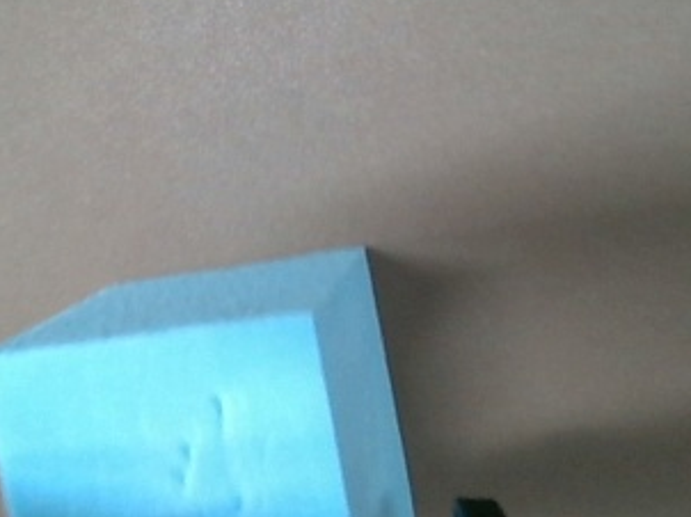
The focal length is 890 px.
**closer to camera: the spot at pixel (3, 140) or the block at (197, 499)?**
block at (197, 499)

**How far do you reckon the spot at pixel (383, 367) is from the block at (197, 499) in centimetres?**
6.3

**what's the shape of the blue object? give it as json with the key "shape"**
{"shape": "blocky, with flat faces and straight edges"}

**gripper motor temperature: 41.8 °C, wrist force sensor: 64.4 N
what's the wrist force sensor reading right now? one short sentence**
the wrist force sensor reads 64.4 N.

**What's the camera depth reading for the spot at pixel (225, 14) in centimetres?**
18.4

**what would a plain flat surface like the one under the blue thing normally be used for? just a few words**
putting things on

**which one is more distant the spot at pixel (117, 90) or the spot at pixel (154, 332)**
spot at pixel (117, 90)

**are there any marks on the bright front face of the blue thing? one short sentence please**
yes, it has a few small dents or creases in it.

